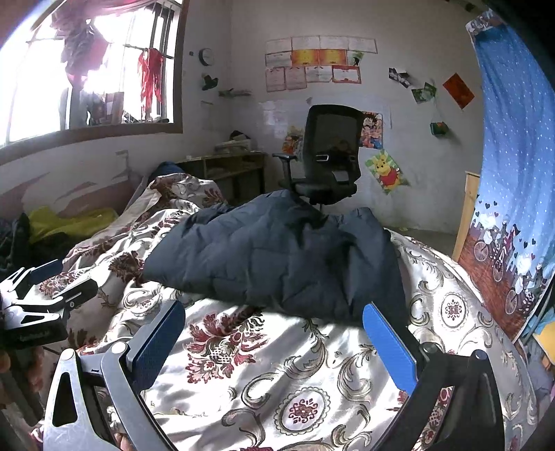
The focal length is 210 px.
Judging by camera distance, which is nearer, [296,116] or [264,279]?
[264,279]

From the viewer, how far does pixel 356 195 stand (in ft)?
6.58

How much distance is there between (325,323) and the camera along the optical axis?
365 mm

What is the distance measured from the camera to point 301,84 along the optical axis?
1.70 meters

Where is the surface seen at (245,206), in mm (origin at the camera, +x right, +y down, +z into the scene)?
(-64, -81, 482)

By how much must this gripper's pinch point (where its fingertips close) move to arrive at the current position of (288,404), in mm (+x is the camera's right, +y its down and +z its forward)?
(20, 182, 95)

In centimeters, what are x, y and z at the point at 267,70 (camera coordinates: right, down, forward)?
(-5.1, -180.0, 170.5)

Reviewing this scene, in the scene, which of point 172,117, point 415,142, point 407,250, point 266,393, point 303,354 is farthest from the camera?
point 415,142

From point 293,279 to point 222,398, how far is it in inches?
8.37

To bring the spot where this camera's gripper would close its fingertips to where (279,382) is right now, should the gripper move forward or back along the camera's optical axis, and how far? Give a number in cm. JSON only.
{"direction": "forward", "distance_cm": 12.5}

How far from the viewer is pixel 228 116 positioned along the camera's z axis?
6.426ft

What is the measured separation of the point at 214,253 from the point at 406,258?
1.419 ft

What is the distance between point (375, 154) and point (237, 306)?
200.5cm

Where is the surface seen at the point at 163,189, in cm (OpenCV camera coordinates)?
(-50.0, -23.7, 86.3)

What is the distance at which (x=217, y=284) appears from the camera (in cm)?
35.9

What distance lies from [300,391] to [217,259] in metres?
0.26

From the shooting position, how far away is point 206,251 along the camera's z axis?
0.39 meters

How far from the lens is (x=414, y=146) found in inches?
63.42

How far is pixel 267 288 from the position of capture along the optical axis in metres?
0.34

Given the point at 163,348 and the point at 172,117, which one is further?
the point at 172,117

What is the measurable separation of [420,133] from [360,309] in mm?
2158

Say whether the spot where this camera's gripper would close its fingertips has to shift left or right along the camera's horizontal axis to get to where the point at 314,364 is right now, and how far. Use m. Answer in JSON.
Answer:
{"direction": "right", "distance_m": 0.063}

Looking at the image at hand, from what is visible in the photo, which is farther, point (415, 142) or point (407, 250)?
point (415, 142)

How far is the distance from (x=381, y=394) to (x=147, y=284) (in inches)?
21.26

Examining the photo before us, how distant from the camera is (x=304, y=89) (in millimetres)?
1715

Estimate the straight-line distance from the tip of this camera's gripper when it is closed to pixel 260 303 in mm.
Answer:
237

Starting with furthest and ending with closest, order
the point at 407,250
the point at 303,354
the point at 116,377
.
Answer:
the point at 407,250
the point at 303,354
the point at 116,377
